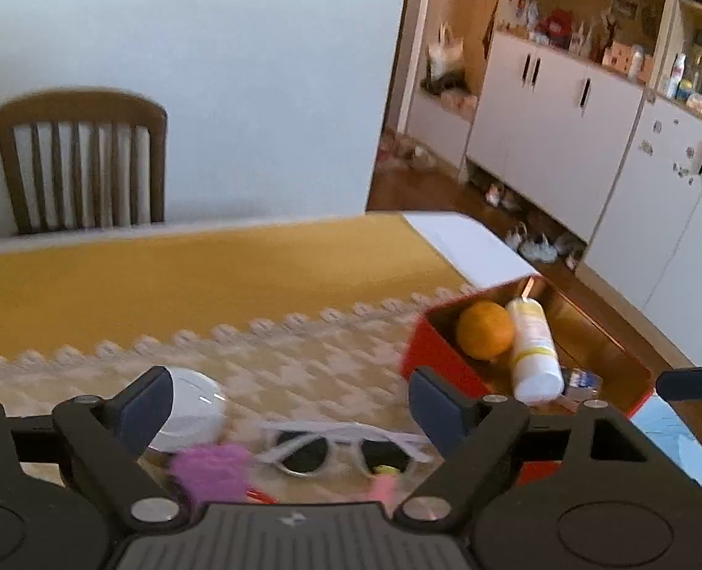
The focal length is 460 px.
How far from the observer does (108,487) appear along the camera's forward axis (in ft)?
0.203

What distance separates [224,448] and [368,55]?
1.198 metres

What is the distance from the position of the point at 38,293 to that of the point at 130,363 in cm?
13.9

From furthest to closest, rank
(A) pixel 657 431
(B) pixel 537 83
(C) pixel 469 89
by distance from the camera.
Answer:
(C) pixel 469 89 > (B) pixel 537 83 > (A) pixel 657 431

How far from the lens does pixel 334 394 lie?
372mm

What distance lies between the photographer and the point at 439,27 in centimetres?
271.4

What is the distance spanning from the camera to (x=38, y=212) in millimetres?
966

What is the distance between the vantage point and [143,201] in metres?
1.015

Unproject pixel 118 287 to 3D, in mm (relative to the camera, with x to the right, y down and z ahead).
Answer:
(-228, 4, 415)

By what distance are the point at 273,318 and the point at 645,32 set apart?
7.905ft

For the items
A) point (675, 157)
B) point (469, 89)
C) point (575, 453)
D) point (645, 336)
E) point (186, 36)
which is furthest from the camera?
point (469, 89)

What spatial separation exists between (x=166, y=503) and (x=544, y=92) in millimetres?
2443

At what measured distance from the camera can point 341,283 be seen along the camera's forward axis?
494mm

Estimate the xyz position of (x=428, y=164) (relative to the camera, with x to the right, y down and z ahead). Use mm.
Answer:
(501, -747, 2822)

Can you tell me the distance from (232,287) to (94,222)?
2.617ft

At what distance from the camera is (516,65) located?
2.155 metres

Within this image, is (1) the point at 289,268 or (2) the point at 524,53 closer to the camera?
(1) the point at 289,268

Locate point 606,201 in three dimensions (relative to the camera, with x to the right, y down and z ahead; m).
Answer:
(1.196, -0.367, 1.890)

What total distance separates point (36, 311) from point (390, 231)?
43.0cm

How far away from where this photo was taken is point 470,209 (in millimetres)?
2523

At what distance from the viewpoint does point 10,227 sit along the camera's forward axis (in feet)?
3.194

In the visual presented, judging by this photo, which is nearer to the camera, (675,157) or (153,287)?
(153,287)

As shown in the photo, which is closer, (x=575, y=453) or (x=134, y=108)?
(x=575, y=453)
